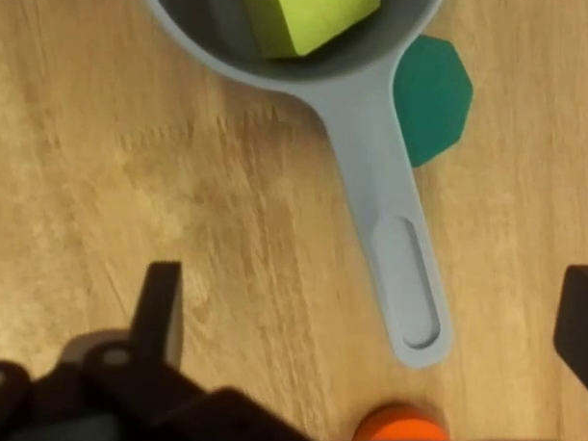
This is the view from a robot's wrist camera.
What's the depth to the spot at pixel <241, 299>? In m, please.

Estimated at 0.249 m.

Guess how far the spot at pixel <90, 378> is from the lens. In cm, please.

Around 10.8 cm.

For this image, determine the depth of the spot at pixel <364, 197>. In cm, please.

It's 18.8 cm away.

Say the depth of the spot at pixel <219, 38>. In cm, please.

It's about 22.5 cm away.

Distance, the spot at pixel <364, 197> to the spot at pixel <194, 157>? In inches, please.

roughly 2.8 in

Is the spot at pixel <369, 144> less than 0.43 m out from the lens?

yes

